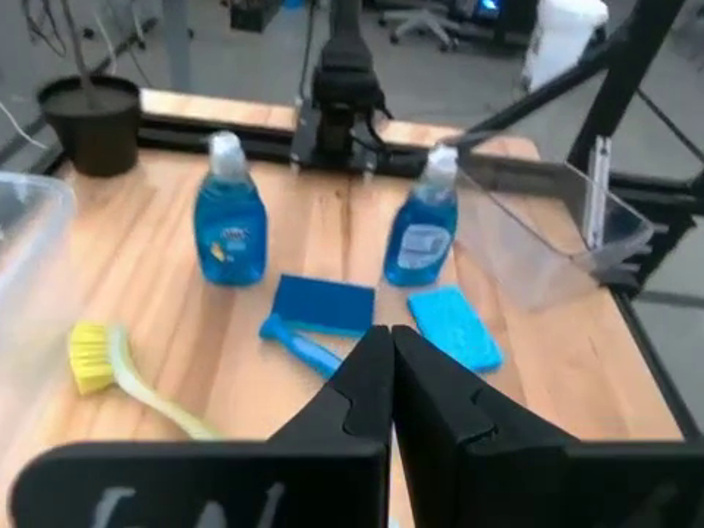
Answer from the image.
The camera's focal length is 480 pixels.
The image puts the bottle located at [231, 217] at a depth of 17.9 inches.
The width across the bottle located at [231, 217] works out to 2.6 inches.
